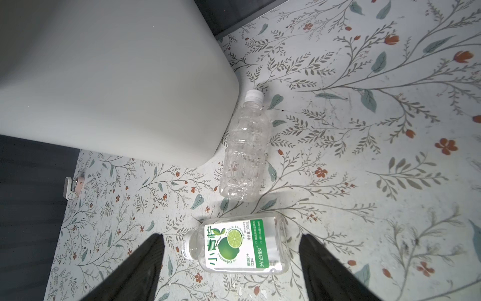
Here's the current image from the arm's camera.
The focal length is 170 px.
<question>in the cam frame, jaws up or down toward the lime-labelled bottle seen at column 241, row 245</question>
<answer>Down.</answer>
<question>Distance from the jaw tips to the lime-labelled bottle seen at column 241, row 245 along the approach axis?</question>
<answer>Roughly 3.2 inches.</answer>
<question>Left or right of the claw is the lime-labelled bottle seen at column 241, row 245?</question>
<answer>Right.</answer>
